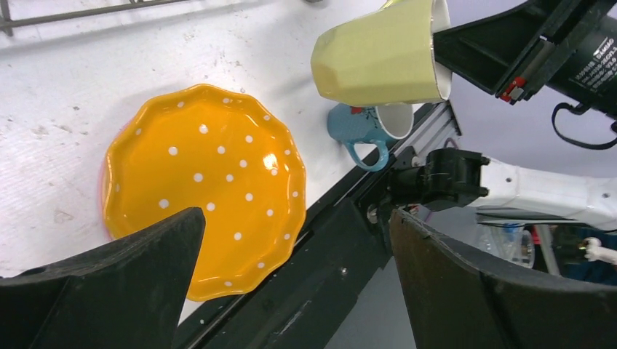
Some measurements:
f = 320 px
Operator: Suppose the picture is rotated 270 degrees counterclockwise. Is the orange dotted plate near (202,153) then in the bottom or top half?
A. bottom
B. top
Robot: B
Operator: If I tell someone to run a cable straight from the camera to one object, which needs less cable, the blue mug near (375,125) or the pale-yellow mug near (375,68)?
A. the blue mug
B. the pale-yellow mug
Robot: B
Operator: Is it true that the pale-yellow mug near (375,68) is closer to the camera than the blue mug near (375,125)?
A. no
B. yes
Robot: B
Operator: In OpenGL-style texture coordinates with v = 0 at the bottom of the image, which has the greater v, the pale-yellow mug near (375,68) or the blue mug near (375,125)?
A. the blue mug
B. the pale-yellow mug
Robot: B
